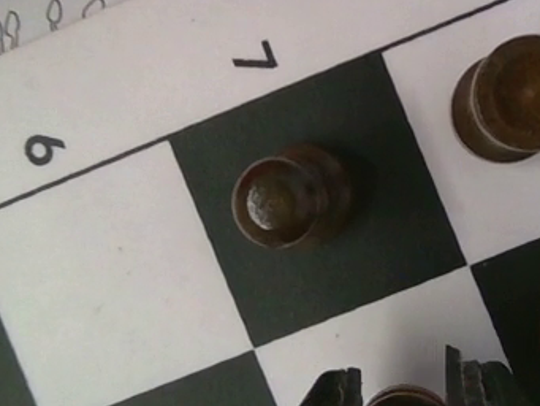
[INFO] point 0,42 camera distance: 12.0 cm
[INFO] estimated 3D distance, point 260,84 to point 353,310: 3.9 cm
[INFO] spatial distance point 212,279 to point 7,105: 4.4 cm
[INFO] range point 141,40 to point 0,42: 2.4 cm
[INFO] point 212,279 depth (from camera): 11.4 cm
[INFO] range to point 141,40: 11.4 cm
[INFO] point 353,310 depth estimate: 10.9 cm
